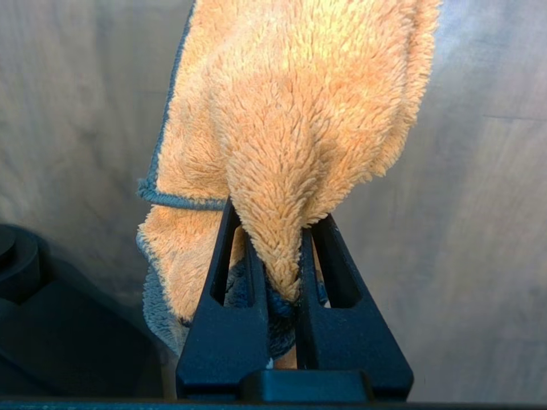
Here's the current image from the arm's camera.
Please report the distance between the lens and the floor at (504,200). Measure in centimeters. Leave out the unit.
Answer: 45.6
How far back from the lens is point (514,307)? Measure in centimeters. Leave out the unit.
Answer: 52.5
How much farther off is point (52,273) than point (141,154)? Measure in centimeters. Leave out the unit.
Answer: 6.9
